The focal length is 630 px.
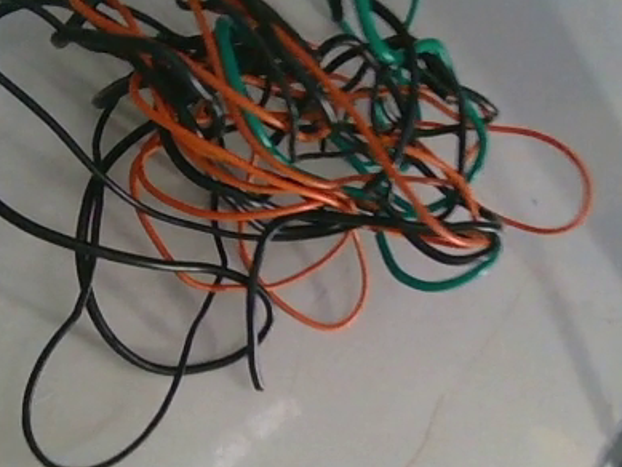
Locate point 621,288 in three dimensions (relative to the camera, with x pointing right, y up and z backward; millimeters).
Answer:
(154, -28, -311)

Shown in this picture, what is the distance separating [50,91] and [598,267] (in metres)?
0.254

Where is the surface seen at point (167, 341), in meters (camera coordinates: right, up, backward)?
(-0.038, -0.029, -0.164)

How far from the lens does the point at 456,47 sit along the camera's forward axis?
260 millimetres

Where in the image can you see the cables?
(299,133)

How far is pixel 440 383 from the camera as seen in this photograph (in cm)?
22.4

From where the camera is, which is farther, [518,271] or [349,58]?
[518,271]

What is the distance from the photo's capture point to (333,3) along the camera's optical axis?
0.722ft

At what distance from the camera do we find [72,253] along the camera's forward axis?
0.504 feet

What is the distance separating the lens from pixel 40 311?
14.7cm

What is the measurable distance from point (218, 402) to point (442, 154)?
129 mm

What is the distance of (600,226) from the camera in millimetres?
308

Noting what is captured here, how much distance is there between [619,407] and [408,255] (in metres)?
0.153

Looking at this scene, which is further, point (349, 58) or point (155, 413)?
point (349, 58)

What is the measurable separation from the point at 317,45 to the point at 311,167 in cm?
4.3

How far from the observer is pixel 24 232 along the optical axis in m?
0.147

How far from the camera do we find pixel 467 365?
234 mm

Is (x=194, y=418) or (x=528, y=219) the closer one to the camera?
(x=194, y=418)
